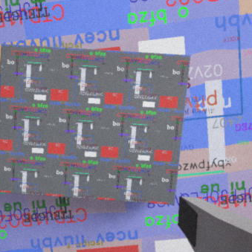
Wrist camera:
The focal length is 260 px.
Seen from the camera, the box at 91,123 lies at a depth of 30.7 centimetres.
Of the spot at pixel 162,51 and the spot at pixel 7,136, the shallower in depth is the spot at pixel 7,136.
The distance separating the box at 91,123 and the spot at pixel 7,136 is roughly 10.0 centimetres.
From the viewpoint of this photo, the spot at pixel 12,50 is 28.6 centimetres away.
As the crow flies, the spot at pixel 17,67 to the spot at pixel 100,27 is 11.8 centimetres.
Comparing the spot at pixel 17,67 with the spot at pixel 33,236, the nearer to the camera is the spot at pixel 17,67.
Along the camera's viewing axis, the spot at pixel 100,27 is 33.6 centimetres out.
